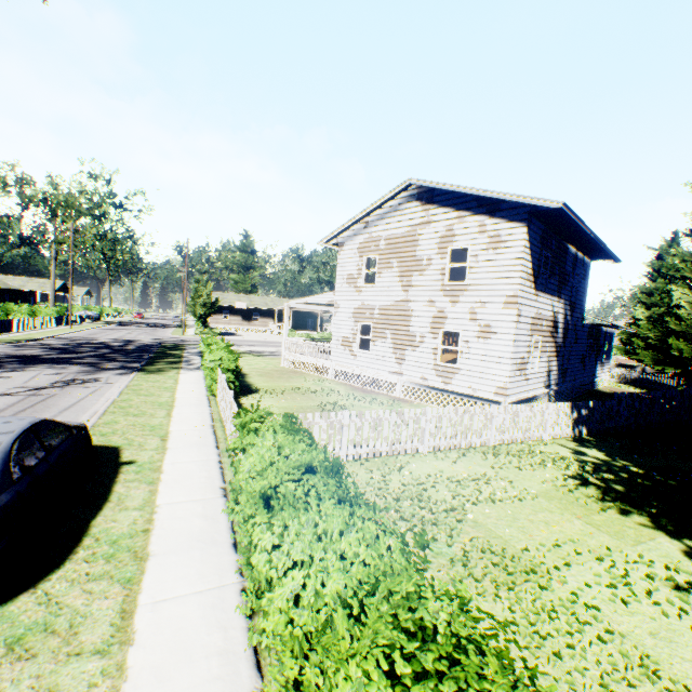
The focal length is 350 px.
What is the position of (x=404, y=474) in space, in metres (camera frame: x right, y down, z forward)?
(1.40, 3.05, 8.23)

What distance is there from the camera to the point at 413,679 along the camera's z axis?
6.60 feet

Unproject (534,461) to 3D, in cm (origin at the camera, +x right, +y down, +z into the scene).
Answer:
(525, 321, 963)

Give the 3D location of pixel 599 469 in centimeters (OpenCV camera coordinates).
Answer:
(694, 339, 947)

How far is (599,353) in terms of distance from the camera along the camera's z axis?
2406 cm

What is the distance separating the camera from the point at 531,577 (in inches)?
198

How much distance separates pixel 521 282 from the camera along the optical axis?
1298cm

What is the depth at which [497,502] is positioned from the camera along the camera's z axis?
7.10 metres

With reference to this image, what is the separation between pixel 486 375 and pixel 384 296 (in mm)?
6372

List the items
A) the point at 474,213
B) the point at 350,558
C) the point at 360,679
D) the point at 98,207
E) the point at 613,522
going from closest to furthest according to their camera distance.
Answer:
the point at 360,679 → the point at 350,558 → the point at 613,522 → the point at 474,213 → the point at 98,207

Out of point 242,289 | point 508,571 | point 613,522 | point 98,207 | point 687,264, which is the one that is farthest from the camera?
point 242,289

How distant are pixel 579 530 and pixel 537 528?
78 centimetres

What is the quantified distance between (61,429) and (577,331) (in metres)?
22.5

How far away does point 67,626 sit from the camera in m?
3.64

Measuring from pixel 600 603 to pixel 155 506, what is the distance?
270 inches

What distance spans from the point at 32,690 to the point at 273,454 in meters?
2.80

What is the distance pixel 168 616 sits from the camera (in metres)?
3.86

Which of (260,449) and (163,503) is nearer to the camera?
(260,449)

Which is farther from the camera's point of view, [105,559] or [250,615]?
[105,559]

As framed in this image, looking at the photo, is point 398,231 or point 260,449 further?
point 398,231

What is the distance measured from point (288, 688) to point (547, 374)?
17.0 meters

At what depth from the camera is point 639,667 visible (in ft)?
12.2

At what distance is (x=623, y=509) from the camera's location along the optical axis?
732 cm
